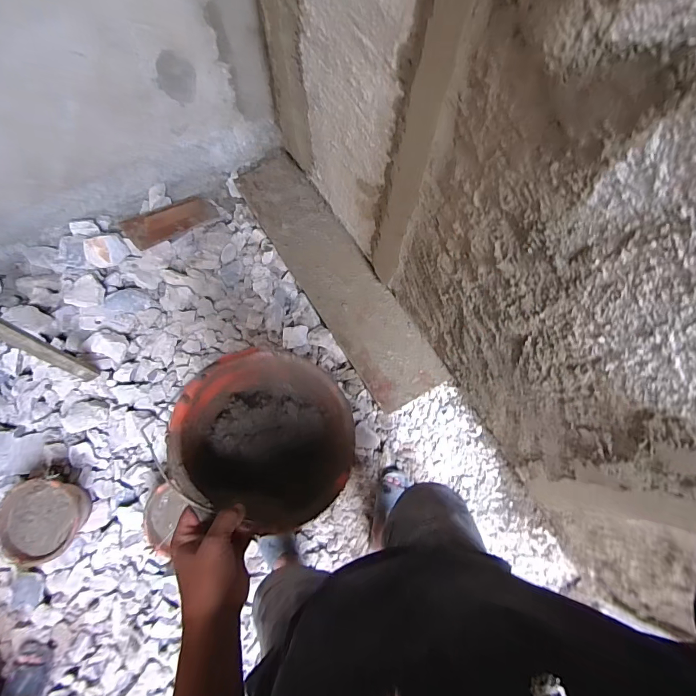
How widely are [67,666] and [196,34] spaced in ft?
7.176

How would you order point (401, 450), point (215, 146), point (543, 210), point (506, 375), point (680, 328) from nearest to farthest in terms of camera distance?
point (680, 328), point (543, 210), point (506, 375), point (401, 450), point (215, 146)

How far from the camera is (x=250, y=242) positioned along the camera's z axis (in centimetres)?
183.7

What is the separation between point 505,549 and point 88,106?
2.219m

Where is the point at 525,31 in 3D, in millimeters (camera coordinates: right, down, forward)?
(244, -438, 537)

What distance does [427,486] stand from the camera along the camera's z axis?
94.3cm

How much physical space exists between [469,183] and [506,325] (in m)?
0.354

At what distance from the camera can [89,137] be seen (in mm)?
1515

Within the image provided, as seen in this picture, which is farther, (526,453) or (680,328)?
(526,453)

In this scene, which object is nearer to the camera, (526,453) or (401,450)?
(526,453)

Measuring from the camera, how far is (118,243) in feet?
5.484

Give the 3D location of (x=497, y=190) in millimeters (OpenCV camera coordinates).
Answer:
(284, -302, 750)

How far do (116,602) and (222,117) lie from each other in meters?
1.873

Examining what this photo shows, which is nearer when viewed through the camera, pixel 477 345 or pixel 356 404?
pixel 477 345

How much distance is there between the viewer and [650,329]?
63.3 cm

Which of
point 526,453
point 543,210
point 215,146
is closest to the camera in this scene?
point 543,210

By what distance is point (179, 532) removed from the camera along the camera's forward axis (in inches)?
17.74

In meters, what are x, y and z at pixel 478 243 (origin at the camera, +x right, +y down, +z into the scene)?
(0.293, -0.236, 0.893)

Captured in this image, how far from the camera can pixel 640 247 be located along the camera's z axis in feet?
1.893

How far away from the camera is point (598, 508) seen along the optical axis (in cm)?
104.5

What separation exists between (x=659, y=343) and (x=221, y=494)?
71.4cm

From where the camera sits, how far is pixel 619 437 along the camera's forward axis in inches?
32.47

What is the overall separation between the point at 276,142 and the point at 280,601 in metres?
1.906
